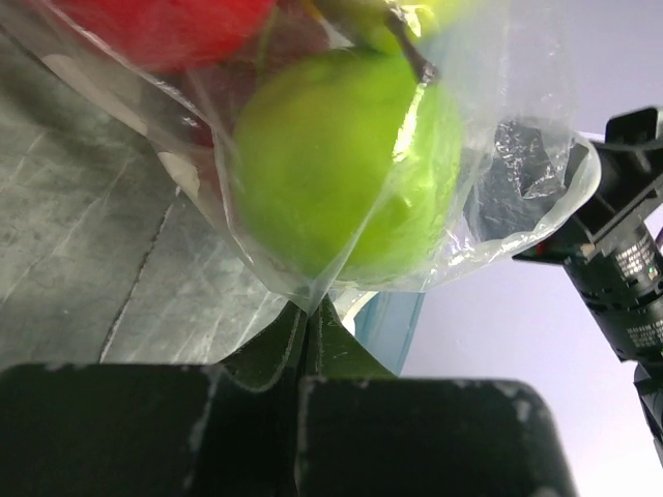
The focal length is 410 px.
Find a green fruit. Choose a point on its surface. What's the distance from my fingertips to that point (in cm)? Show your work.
Where the fingertips would meet: at (313, 299), depth ≈ 14.9 cm
Green fruit: at (344, 140), depth ≈ 10.2 cm
Ahead = object depth − fingertip depth = 10.2 − 14.9 = -4.7 cm
Right of the fingertips ≈ 1.0 cm
Down from the fingertips ≈ -4.6 cm
Total distance = √(ahead² + right² + down²) = √((-4.7)² + 1.0² + (-4.6)²) = 6.7 cm
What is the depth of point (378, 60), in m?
0.10
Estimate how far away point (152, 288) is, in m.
0.20
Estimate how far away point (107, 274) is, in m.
0.17
